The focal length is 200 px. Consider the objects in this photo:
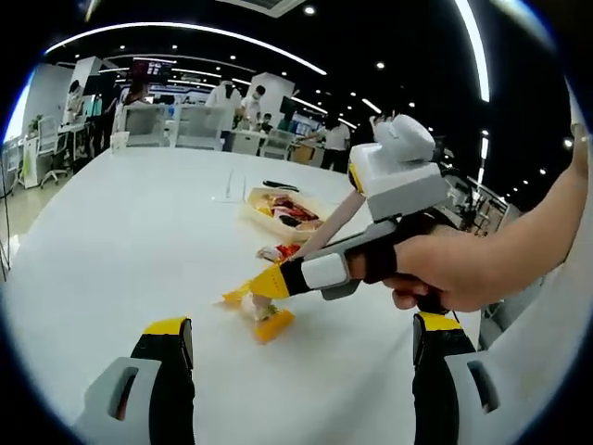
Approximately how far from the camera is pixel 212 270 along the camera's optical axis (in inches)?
9.21

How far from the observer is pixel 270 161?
3.244ft

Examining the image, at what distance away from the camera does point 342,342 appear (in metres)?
0.196

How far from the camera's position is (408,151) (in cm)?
11.5

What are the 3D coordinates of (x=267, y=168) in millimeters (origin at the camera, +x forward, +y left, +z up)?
(837, 142, 260)

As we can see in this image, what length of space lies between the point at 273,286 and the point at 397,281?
102mm

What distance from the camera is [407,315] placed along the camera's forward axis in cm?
26.3

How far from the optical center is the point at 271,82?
4414mm

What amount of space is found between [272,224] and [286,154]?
306.9 centimetres

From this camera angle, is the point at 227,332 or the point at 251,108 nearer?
the point at 227,332

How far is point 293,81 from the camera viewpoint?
468.1 centimetres

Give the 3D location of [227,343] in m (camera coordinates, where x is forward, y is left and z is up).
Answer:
(0.156, 0.069, -0.112)

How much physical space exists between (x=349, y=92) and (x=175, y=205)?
5.734 m

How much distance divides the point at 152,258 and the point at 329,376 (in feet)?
0.837

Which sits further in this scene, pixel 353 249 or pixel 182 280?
pixel 182 280

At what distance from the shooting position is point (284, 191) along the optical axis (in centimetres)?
50.9

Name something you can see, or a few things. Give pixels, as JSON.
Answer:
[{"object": "yellow-edged clear snack packet", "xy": [260, 314]}, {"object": "white table", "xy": [111, 240]}]
